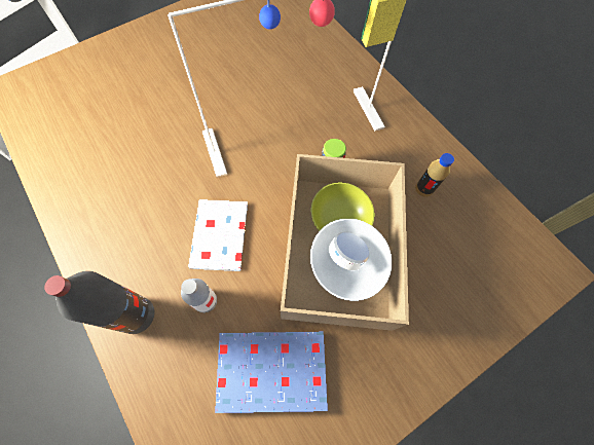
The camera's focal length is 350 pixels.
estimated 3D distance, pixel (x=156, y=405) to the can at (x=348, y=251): 0.530 m.
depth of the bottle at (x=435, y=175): 0.860 m.
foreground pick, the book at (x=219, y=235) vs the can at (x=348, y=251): The can.
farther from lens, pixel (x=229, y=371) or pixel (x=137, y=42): Pixel (x=137, y=42).
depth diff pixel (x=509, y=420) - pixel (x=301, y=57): 0.388 m.
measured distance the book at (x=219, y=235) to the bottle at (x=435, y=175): 0.554 m.
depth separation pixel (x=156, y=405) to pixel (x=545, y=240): 0.181 m.
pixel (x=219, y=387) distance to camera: 0.732 m.
